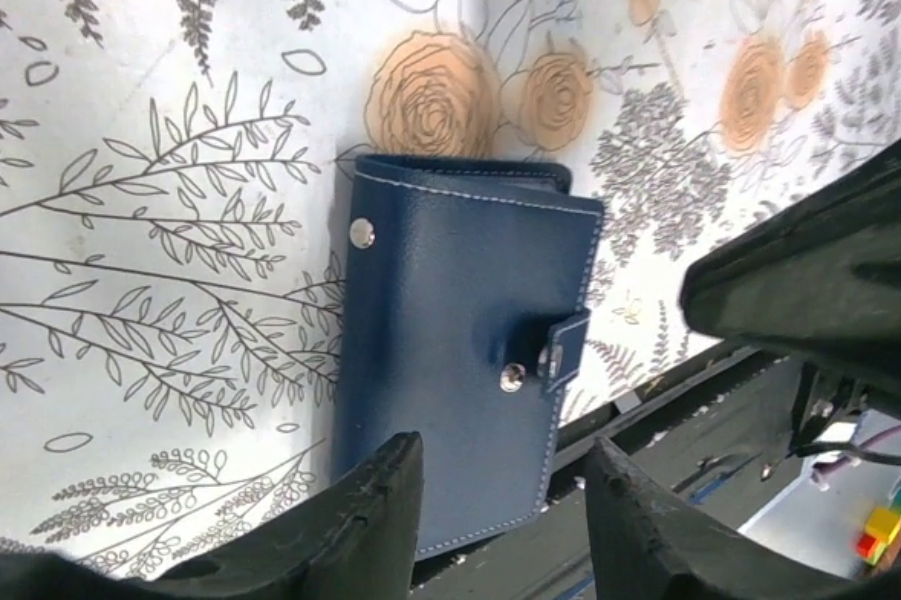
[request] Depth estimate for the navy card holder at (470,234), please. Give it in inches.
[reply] ~6.2 in
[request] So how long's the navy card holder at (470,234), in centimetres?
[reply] ~11.1 cm
